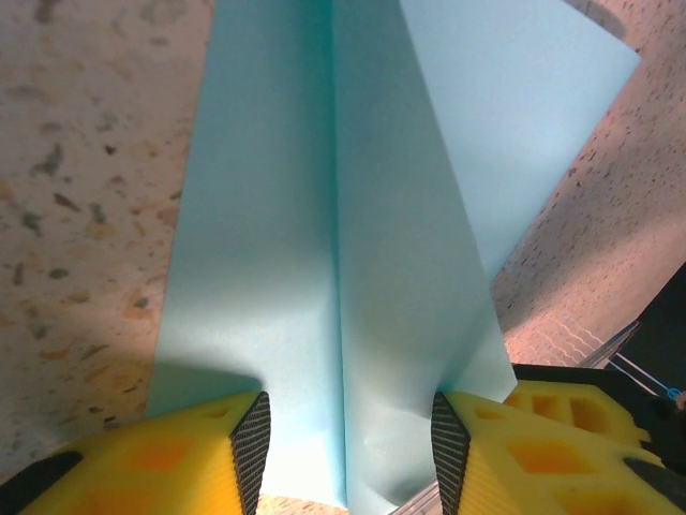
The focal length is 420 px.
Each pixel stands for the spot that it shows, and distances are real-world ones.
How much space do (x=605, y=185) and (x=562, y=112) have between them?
0.223 ft

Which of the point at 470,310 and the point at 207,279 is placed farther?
the point at 470,310

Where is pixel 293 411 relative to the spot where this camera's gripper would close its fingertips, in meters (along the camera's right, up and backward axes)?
(-0.014, -0.004, -0.011)

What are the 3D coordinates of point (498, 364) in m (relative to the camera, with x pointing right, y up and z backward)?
(0.035, -0.024, -0.093)

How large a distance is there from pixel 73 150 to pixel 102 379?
0.04 metres

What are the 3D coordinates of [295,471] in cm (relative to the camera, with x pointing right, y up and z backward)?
(-1.5, -6.6, -12.7)

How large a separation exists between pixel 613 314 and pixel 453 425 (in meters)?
0.38

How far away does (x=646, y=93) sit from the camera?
4.98 inches

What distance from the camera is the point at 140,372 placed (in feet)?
0.22

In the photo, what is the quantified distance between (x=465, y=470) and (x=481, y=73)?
6.9 cm

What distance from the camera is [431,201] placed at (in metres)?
0.07

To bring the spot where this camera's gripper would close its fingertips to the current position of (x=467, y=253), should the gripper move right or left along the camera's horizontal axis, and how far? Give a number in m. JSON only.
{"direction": "right", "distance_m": 0.023}

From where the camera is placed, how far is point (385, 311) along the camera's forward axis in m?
0.09

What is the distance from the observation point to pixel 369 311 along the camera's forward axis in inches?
3.46

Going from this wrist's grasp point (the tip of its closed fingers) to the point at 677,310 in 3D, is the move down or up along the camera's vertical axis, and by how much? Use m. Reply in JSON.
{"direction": "down", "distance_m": 0.040}

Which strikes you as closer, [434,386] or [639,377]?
[434,386]

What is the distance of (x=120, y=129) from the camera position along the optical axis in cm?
4.5

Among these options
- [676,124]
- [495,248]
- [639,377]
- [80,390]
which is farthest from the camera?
[639,377]

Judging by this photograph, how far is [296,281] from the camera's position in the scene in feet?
0.25

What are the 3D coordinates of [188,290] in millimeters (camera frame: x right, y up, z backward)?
(-23, -5, -63)

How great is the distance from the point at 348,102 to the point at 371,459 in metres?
0.11

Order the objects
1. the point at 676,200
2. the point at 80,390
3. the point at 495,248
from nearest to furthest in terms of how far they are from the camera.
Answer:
the point at 80,390, the point at 495,248, the point at 676,200

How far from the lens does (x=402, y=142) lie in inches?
2.72

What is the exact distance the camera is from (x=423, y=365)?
0.306 feet

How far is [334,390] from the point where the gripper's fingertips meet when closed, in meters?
0.02

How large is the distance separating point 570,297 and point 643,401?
110mm

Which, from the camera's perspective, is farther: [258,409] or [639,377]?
[639,377]
